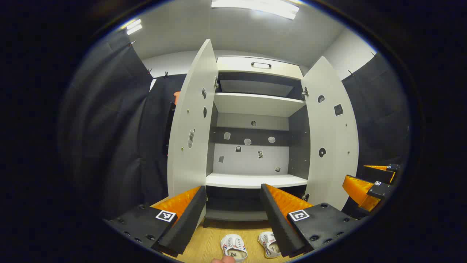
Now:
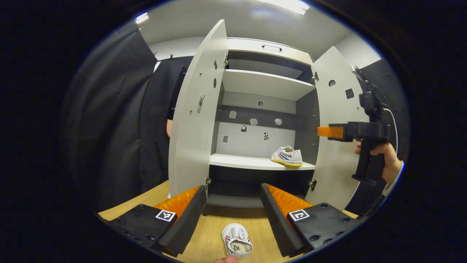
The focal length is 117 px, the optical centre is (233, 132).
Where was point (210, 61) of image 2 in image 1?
[198, 89]
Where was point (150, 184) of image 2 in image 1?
[152, 200]
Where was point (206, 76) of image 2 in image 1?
[194, 109]
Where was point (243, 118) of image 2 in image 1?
[237, 139]
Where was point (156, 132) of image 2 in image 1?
[155, 150]
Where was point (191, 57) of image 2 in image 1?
[183, 78]
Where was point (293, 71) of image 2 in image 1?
[284, 88]
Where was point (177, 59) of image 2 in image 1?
[172, 77]
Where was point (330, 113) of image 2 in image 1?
[320, 130]
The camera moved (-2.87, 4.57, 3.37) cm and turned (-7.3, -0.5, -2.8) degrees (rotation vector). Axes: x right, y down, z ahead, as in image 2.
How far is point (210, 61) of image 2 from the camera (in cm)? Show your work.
In image 1: (198, 89)
Lens distortion: too large to triangulate
Depth by eye: about 25.2 cm
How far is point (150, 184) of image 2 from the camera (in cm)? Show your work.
In image 1: (152, 200)
Lens distortion: too large to triangulate
Depth by eye: about 72.4 cm
